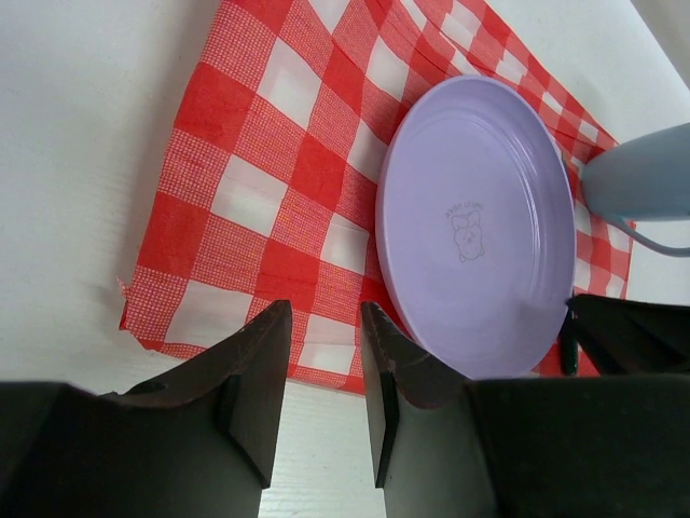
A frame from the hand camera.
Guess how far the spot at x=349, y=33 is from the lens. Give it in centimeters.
22.1 centimeters
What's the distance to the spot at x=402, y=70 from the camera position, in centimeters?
25.8 centimeters
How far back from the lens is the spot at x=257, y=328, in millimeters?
117 millimeters
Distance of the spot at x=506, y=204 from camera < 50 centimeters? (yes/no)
yes
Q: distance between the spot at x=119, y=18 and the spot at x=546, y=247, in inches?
12.3 inches
